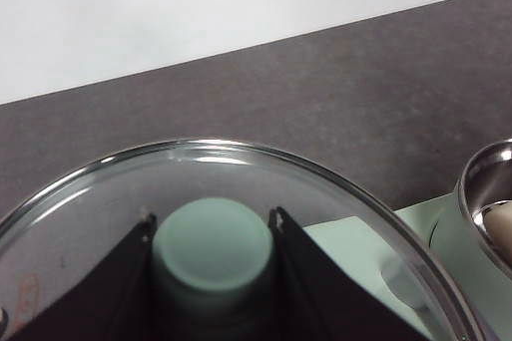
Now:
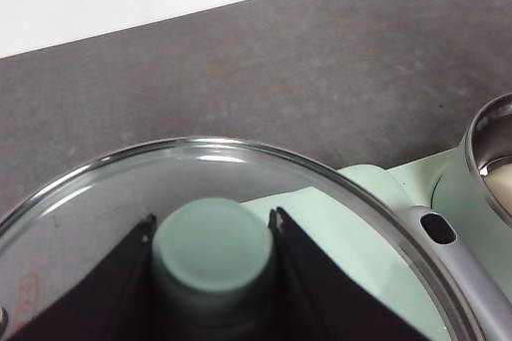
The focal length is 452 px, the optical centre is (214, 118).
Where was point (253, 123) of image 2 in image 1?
hidden
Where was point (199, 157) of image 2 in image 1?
moved
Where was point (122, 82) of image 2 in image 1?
[128, 125]
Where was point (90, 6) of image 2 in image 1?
[99, 53]
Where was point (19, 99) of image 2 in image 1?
[29, 141]
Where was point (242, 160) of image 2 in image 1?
moved
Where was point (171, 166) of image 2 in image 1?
moved
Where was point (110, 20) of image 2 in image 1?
[118, 66]
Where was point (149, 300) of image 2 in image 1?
on the gripper
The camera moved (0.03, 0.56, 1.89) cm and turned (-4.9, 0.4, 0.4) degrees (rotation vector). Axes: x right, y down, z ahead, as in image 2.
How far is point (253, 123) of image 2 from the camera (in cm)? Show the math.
Match in image 1: hidden, so can't triangulate
Depth by eye ≈ 53.9 cm
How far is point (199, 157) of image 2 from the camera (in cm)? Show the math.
Match in image 1: it moved, so can't triangulate
Depth by eye ≈ 18.0 cm
